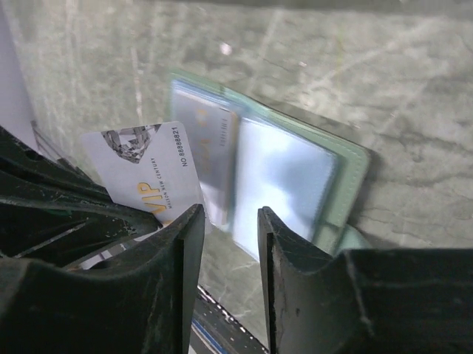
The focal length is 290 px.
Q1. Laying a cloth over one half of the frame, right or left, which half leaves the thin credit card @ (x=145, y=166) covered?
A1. left

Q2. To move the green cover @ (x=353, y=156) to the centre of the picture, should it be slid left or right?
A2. left

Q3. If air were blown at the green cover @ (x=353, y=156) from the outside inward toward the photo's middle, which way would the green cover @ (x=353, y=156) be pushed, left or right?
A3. left

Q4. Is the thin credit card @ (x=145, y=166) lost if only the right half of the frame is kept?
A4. yes

